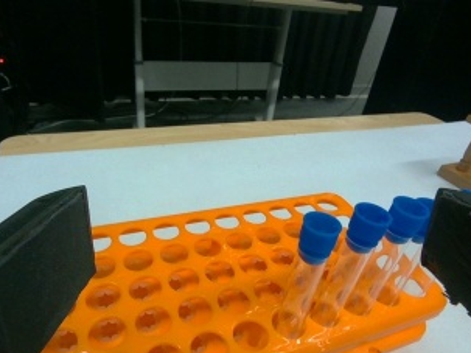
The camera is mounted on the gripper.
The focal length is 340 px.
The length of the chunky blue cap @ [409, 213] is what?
Approx. 2.2 cm.

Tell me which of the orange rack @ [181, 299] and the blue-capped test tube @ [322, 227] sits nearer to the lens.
The blue-capped test tube.

